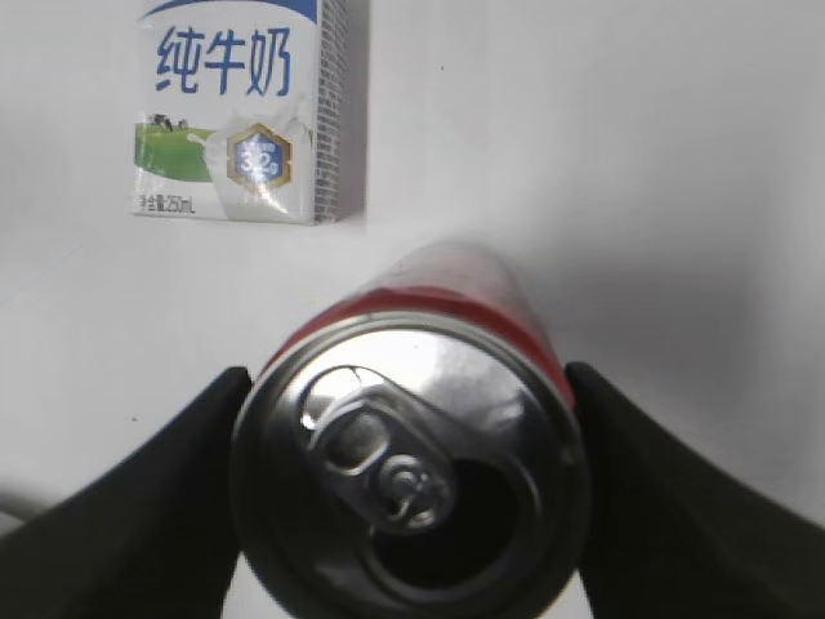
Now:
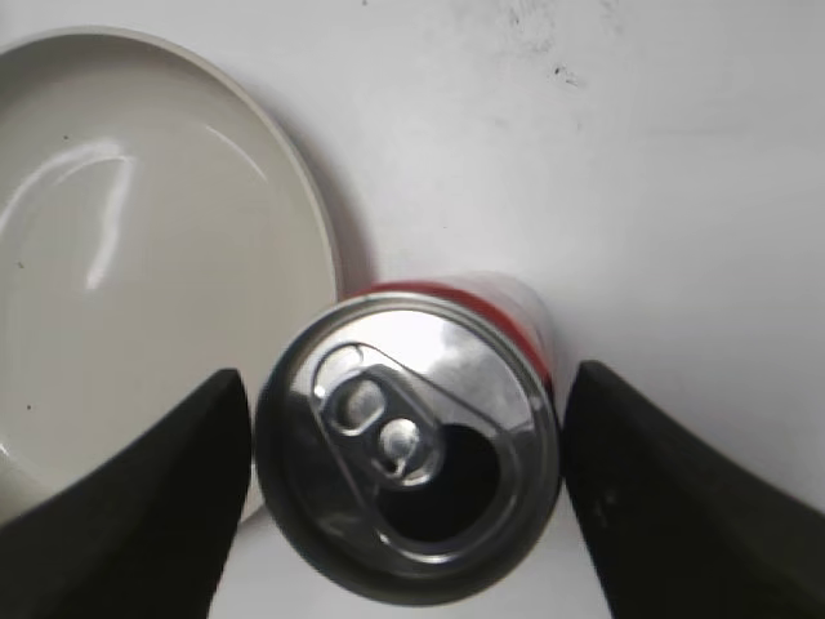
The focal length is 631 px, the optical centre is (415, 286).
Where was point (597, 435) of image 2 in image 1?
on the gripper
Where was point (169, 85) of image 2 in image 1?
out of view
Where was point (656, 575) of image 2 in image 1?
on the gripper
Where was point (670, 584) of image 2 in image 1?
on the gripper
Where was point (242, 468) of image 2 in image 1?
on the gripper
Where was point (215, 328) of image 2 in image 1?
out of view
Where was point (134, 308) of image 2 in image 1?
out of view
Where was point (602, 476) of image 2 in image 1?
on the gripper
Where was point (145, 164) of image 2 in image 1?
out of view
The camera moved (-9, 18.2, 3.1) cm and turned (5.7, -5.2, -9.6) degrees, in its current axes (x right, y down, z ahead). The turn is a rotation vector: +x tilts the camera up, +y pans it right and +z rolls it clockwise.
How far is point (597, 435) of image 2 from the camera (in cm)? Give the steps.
In image 1: it moves with the camera, so can't triangulate
Depth ~ 10.3 cm
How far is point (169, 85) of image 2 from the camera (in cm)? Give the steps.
In image 1: out of view, so can't triangulate
Depth ~ 26.2 cm
